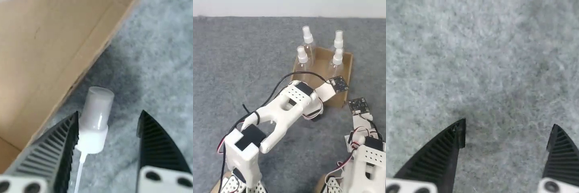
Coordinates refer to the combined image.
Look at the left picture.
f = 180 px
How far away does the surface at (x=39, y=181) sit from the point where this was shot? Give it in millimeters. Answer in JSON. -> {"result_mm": 74}
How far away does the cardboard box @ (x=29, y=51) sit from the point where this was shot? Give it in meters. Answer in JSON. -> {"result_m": 0.156}
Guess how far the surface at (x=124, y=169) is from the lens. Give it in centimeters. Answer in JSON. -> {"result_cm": 15.9}
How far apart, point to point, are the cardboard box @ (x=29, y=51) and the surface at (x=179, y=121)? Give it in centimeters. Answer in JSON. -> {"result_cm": 13.5}
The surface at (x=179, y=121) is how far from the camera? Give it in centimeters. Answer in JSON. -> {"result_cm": 14.1}
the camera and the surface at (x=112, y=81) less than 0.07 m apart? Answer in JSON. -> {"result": false}
